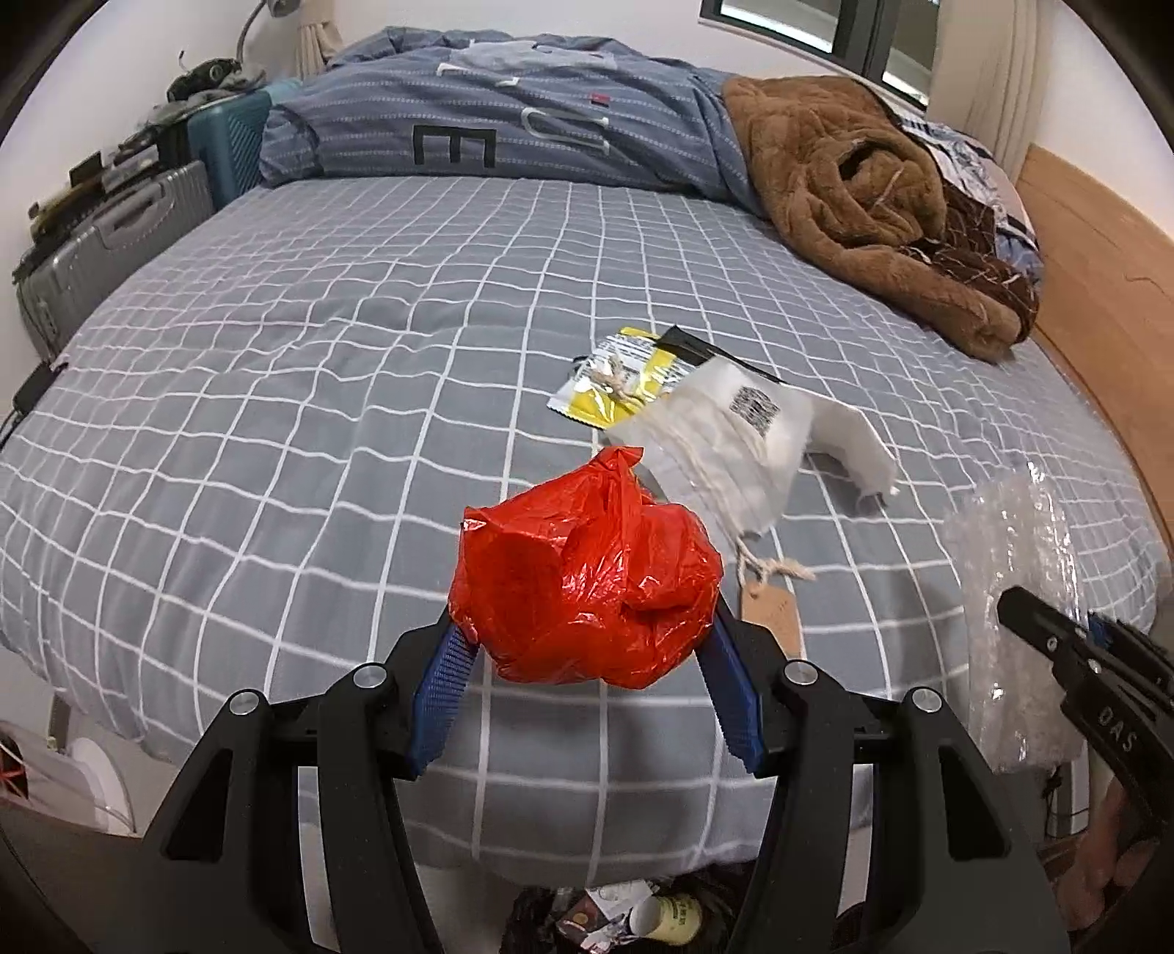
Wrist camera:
Input: In this picture, how far from the camera is the brown fleece blanket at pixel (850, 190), in centimetres? Roughly is fine.
Output: 55 centimeters
Input: depth of the red bag
Measure in centimetres. Roughly is fine.
Output: 9 centimeters
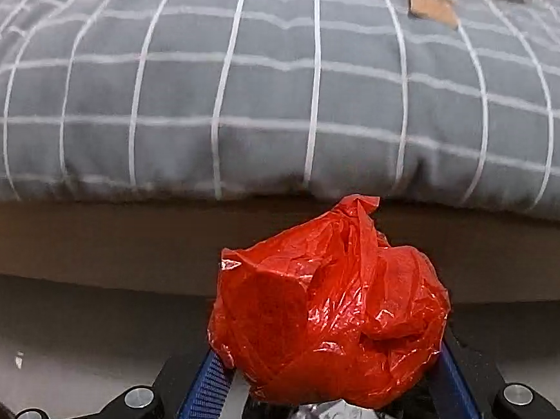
Input: In this picture, how far from the camera is the red bag, in centimetres? Roughly is fine.
Output: 9 centimeters
